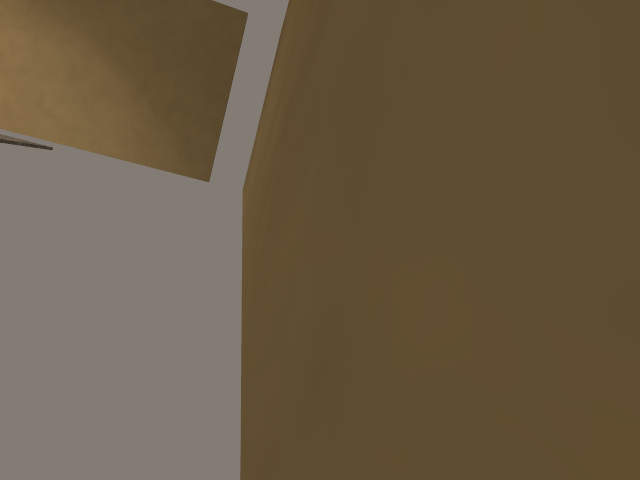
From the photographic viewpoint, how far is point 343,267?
201 millimetres

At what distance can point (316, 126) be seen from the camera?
40.1 cm

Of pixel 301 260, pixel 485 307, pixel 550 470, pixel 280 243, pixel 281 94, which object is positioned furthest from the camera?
pixel 281 94

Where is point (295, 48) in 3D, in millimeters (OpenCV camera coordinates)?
(-69, -541, 1137)

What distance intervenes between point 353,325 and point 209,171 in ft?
26.936

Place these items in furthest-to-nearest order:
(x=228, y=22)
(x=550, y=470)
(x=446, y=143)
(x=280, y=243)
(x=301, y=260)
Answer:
1. (x=228, y=22)
2. (x=280, y=243)
3. (x=301, y=260)
4. (x=446, y=143)
5. (x=550, y=470)

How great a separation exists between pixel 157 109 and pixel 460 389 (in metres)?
8.513

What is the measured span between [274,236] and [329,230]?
29.6 centimetres

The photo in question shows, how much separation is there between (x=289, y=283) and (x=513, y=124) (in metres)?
0.264

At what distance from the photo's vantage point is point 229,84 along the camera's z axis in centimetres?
778.5

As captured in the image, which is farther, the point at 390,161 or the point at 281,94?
the point at 281,94

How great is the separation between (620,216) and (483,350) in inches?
1.51

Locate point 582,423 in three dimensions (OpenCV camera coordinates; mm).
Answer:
(40, 28, 62)

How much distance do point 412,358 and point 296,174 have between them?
0.370 meters

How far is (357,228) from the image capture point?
0.636ft

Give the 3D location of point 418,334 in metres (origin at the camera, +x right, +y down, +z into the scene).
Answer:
(0.028, 0.027, 0.115)

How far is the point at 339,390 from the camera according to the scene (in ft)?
0.546

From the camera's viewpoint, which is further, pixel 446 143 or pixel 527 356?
pixel 446 143

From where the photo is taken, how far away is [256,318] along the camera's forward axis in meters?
0.516

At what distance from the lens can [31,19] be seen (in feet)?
23.046

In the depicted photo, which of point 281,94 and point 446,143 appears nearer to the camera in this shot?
point 446,143

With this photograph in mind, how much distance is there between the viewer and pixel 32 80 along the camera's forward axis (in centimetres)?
716.4

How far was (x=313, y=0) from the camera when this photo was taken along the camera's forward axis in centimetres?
87.7
